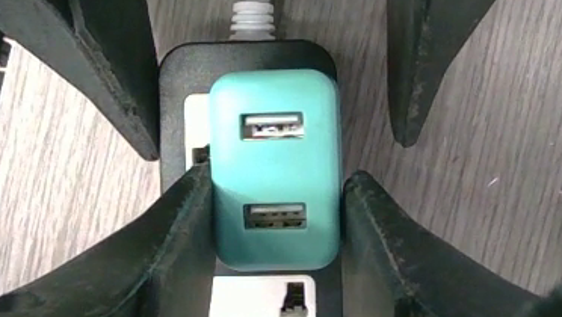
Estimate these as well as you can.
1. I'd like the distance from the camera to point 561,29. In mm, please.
Roughly 198 millimeters
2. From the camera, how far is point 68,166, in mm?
Roughly 208 millimeters
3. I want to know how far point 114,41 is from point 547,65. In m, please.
Roughly 0.132 meters
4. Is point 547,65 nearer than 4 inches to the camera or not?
No
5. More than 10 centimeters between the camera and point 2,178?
Yes
